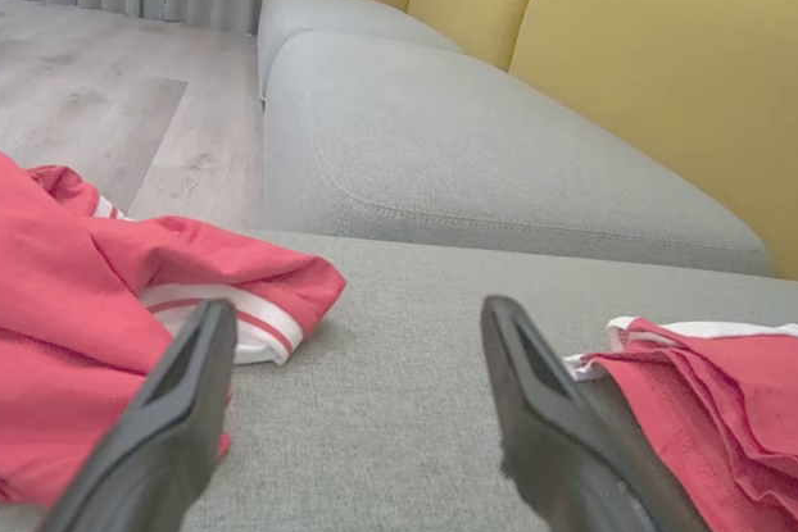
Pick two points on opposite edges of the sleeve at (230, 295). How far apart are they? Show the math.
Physical size ~ 9.4 cm
Edge pixels: (106, 258), (318, 322)
Size in the image = sqrt((318 - 106)**2 + (322 - 258)**2) = 221 px
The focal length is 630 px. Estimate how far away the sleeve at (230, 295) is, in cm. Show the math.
Depth = focal length * physical size / size in the image = 630 * 9.4 / 221 = 26.8 cm
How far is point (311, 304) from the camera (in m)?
0.287
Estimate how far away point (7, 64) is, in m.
2.029
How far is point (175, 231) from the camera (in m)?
0.295
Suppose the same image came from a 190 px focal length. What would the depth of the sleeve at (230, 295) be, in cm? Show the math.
Depth = focal length * physical size / size in the image = 190 * 9.4 / 221 = 8.1 cm
